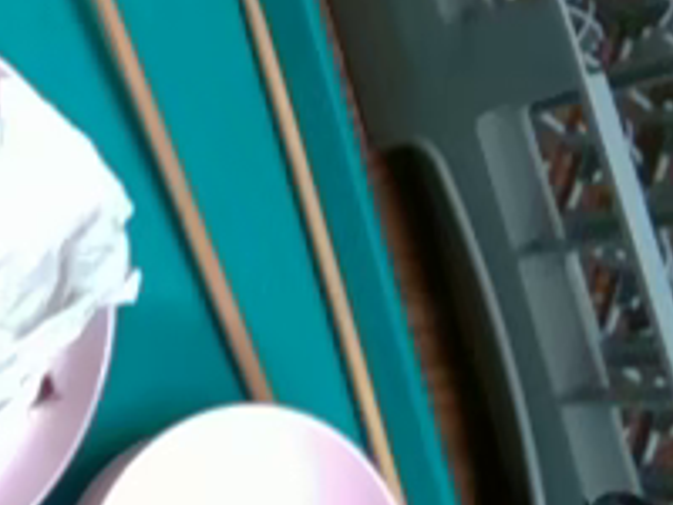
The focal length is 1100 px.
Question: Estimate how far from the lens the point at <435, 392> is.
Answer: 46 centimeters.

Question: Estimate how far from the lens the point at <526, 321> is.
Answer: 42 centimeters.

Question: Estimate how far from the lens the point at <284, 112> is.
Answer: 42 centimeters.

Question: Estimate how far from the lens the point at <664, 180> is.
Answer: 52 centimeters.

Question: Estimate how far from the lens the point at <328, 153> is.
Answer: 43 centimeters.

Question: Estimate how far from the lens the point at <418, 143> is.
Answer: 43 centimeters.

